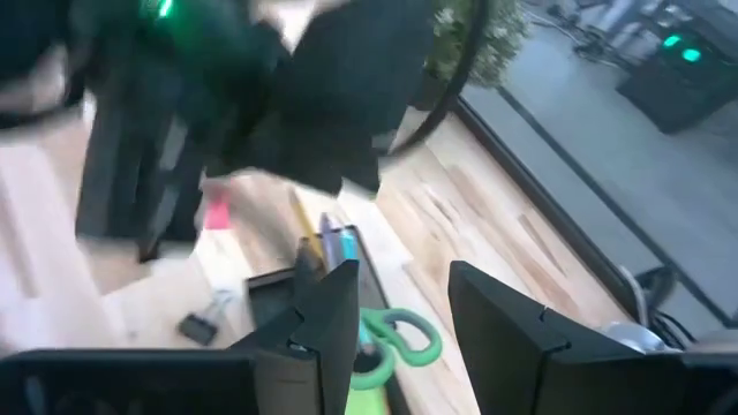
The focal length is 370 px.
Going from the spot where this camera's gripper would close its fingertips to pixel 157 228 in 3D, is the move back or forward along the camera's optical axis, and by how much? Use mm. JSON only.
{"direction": "forward", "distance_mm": 29}

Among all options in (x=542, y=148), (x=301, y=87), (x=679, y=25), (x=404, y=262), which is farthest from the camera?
(x=679, y=25)

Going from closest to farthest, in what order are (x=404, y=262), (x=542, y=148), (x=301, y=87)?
(x=301, y=87) < (x=404, y=262) < (x=542, y=148)

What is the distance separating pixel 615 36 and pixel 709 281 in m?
1.82

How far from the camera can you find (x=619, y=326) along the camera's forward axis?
1.473 feet

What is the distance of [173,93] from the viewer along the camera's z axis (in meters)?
0.14

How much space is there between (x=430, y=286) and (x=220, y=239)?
0.25 meters

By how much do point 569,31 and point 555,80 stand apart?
0.67m

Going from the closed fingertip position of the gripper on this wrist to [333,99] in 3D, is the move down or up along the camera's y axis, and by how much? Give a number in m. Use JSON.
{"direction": "up", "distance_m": 0.054}

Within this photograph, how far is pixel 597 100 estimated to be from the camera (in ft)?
7.69

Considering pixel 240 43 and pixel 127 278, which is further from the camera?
pixel 127 278

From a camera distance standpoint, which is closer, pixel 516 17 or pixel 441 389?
pixel 441 389

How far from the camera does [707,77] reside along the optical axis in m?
2.10

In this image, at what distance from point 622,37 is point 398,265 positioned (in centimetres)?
309.7

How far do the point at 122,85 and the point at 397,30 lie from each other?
0.315ft

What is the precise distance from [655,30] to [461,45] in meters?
2.86

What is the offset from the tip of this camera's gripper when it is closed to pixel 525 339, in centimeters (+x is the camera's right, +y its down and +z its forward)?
(1.6, 0.4, -4.5)

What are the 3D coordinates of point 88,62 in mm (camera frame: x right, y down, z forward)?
(-98, -51, 128)

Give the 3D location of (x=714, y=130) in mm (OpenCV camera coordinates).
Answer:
(2276, -521, 2442)

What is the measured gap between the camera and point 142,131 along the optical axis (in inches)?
5.16

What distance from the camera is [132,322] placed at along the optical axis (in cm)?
35.1

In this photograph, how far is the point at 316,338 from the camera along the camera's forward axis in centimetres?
6.1

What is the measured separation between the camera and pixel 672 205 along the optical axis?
2004 millimetres

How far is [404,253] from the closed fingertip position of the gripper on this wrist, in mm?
359

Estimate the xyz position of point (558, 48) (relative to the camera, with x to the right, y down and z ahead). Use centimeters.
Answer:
(130.5, -111.2, 256.1)

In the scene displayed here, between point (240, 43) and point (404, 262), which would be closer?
point (240, 43)

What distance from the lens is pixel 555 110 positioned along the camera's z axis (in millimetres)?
2182
